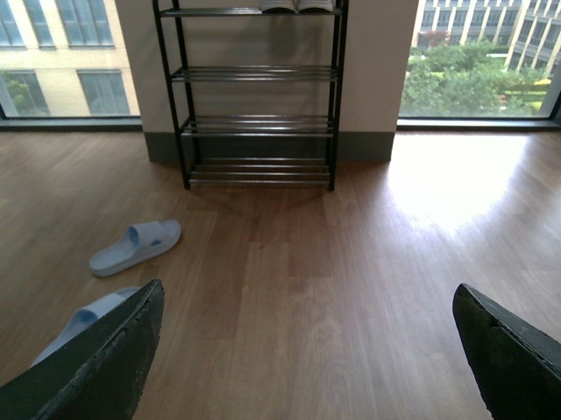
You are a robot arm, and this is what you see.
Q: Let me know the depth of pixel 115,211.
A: Approximately 105.9 centimetres.
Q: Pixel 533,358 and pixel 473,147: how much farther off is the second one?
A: Approximately 143.8 centimetres.
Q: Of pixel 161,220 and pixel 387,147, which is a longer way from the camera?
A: Pixel 387,147.
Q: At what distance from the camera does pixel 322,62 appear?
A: Approximately 111.7 centimetres.
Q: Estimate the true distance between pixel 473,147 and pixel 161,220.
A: Approximately 132.2 centimetres.
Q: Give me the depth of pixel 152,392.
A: Approximately 59.1 centimetres.
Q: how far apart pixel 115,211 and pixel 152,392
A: Approximately 63.3 centimetres.
